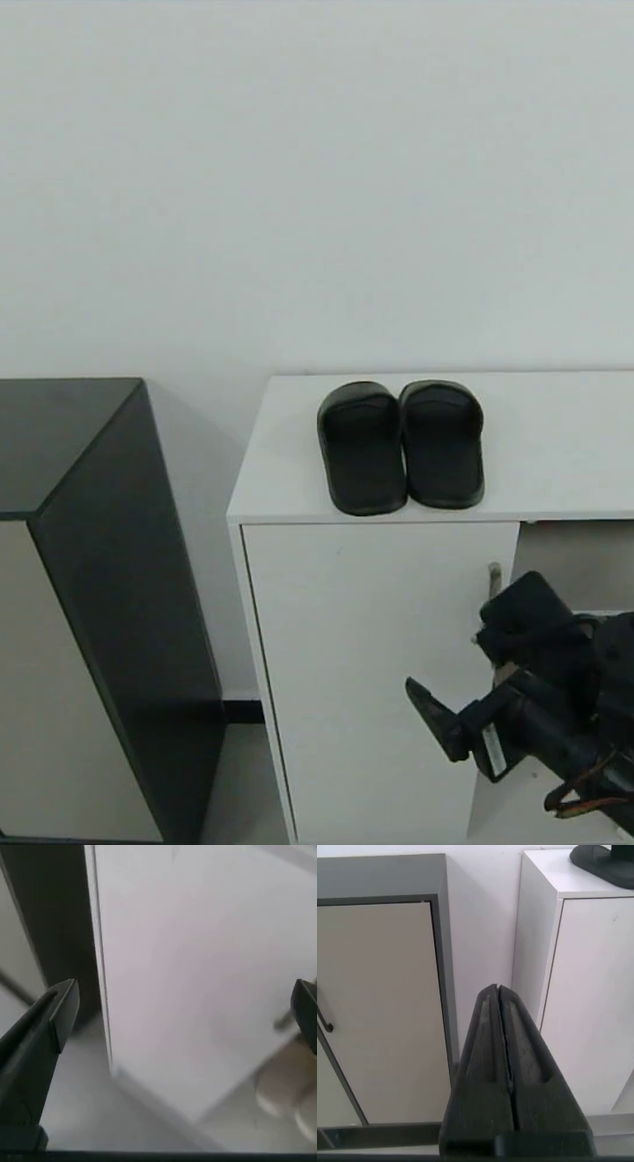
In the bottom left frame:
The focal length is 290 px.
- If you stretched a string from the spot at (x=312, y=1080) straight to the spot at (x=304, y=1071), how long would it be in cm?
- about 2.0 centimeters
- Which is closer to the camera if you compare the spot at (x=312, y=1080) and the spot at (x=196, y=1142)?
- the spot at (x=312, y=1080)
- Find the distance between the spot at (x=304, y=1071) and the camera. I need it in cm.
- about 52.0 centimeters
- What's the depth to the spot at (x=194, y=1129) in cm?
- about 68.5 centimeters
